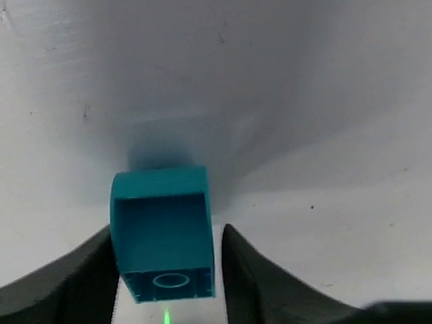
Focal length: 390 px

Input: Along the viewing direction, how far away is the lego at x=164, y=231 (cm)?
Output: approx. 12.7cm
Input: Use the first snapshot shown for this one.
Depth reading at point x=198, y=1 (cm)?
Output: approx. 9.9cm
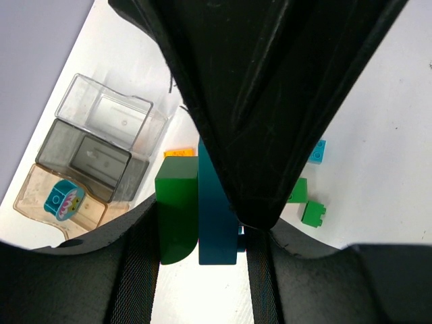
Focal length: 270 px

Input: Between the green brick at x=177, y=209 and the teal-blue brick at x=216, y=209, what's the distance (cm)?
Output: approx. 1.8cm
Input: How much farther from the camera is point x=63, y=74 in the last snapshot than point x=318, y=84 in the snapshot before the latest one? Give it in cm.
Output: 39.9cm
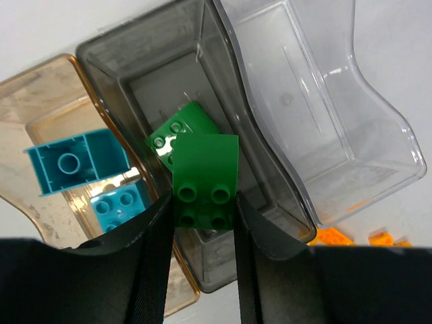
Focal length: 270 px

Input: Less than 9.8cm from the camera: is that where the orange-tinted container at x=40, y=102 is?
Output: no
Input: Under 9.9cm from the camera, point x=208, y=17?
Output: no
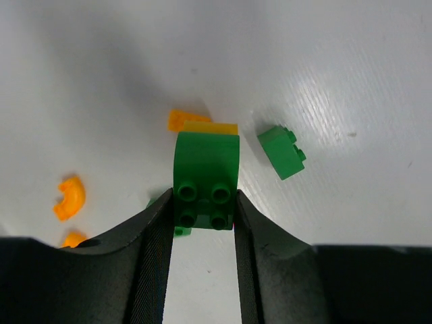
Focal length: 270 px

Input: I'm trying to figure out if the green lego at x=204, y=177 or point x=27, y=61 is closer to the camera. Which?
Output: the green lego at x=204, y=177
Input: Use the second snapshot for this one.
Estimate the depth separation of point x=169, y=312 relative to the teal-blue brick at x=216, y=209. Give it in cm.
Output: approx. 27.6cm
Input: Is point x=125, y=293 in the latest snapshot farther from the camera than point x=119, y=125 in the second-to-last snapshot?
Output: no
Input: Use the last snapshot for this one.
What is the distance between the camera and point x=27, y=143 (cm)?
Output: approx. 22.1cm
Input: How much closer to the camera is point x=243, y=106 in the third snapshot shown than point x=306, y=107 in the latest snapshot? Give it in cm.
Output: 3.5cm
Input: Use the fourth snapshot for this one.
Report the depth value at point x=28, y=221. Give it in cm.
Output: approx. 24.4cm
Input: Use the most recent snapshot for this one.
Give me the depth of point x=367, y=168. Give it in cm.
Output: approx. 22.2cm
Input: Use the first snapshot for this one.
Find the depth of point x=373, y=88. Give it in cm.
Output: approx. 12.9cm
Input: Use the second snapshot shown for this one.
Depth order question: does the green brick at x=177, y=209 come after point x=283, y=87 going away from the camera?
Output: yes
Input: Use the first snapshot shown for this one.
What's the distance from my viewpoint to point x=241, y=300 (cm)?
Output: approx. 7.6cm
